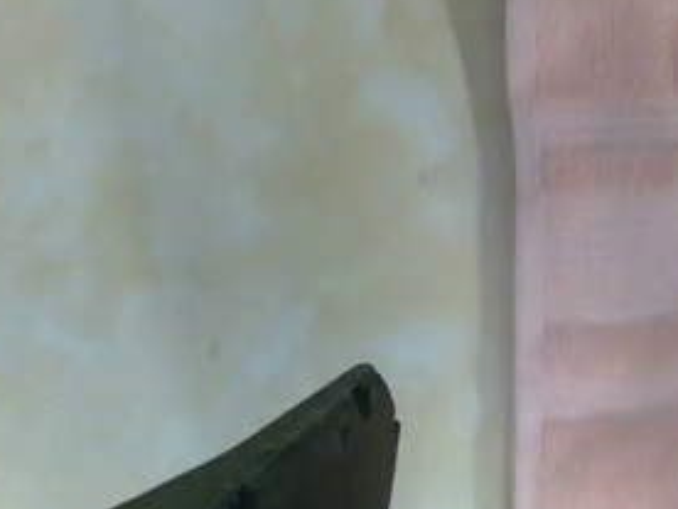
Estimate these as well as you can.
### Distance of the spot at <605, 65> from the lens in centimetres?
26.0

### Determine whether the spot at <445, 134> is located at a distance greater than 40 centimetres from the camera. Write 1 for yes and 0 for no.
0

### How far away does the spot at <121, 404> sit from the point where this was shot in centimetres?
26.8

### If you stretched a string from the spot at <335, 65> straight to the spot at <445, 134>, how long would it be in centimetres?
3.1

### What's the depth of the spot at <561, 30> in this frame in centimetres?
26.0

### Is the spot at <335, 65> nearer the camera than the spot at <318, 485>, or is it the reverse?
spot at <318, 485>

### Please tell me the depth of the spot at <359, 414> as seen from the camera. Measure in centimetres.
13.1

